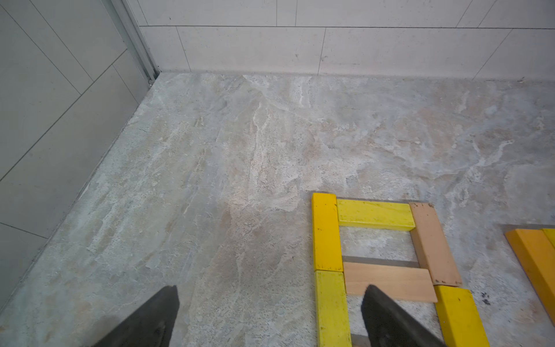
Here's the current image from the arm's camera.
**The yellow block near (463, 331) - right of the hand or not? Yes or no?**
Yes

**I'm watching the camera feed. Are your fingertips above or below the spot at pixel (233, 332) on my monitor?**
Above

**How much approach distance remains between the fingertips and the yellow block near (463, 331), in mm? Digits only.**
38

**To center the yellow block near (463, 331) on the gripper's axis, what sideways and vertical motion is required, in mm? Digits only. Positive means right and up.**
[179, -108]

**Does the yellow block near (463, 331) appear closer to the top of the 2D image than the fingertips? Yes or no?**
No

